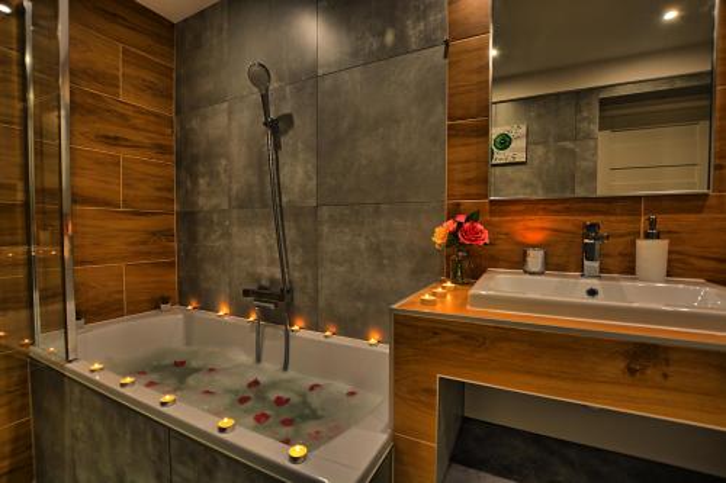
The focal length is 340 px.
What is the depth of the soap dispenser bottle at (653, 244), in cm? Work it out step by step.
Edges: (653, 214), (650, 281)
Physical size ≈ 21.6 cm
Apparent size = √((653 − 650)² + (281 − 214)²) = 67 px
Distance = focal length × physical size ÷ apparent size = 340 × 21.6 ÷ 67 = 109.6 cm
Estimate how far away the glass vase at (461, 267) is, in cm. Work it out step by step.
Edges: (459, 249), (460, 284)
Physical size ≈ 14.2 cm
Apparent size = √((460 − 459)² + (284 − 249)²) = 35 px
Distance = focal length × physical size ÷ apparent size = 340 × 14.2 ÷ 35 = 137.9 cm
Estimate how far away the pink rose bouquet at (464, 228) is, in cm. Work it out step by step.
Edges: (431, 238), (489, 233)
Physical size ≈ 22.0 cm
Apparent size = √((489 − 431)² + (238 − 233)²) = 58 px
Distance = focal length × physical size ÷ apparent size = 340 × 22.0 ÷ 58 = 129.0 cm
